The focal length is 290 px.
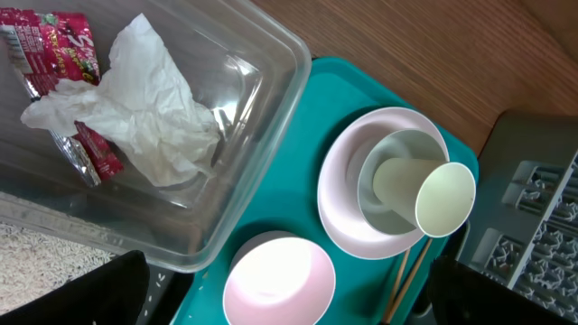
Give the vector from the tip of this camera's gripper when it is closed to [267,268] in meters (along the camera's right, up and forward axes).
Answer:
(-0.025, -0.085, 0.236)

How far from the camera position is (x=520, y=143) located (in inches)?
15.05

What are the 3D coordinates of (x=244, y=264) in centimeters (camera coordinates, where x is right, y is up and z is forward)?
(-5.0, -11.1, 31.9)

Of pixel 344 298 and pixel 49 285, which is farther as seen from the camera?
pixel 344 298

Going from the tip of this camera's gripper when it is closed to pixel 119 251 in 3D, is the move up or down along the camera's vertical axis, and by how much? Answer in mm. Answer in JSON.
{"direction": "down", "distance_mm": 24}

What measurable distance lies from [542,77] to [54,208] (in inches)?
24.58

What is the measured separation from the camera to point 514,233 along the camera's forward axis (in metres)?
0.350

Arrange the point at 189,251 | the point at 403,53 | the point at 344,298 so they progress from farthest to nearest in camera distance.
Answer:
the point at 344,298, the point at 403,53, the point at 189,251

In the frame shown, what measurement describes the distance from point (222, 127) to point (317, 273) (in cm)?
19.0

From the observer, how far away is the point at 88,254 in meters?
0.277

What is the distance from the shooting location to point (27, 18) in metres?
0.209

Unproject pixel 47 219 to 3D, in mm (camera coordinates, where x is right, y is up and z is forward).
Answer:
(-151, -35, 180)

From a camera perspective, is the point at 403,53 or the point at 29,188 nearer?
the point at 29,188

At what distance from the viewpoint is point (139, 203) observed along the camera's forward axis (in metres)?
0.281

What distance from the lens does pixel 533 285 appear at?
1.125 ft

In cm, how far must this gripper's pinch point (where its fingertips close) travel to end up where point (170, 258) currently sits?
14.3

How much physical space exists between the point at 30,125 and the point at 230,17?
167 millimetres

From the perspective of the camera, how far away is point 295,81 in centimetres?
21.1

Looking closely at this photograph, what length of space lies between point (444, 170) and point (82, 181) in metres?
0.336

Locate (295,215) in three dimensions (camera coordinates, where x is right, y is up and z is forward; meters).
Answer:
(0.006, -0.060, 0.341)

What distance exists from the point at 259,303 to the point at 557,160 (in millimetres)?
384

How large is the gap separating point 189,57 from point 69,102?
106 millimetres

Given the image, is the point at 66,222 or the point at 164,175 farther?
the point at 164,175

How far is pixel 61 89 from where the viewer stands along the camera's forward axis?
0.709 feet

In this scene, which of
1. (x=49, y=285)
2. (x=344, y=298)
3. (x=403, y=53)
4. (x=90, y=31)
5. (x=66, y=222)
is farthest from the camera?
(x=344, y=298)

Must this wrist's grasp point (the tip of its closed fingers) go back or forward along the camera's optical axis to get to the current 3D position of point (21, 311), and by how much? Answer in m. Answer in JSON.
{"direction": "back", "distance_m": 0.038}

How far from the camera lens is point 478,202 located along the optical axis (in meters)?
0.401
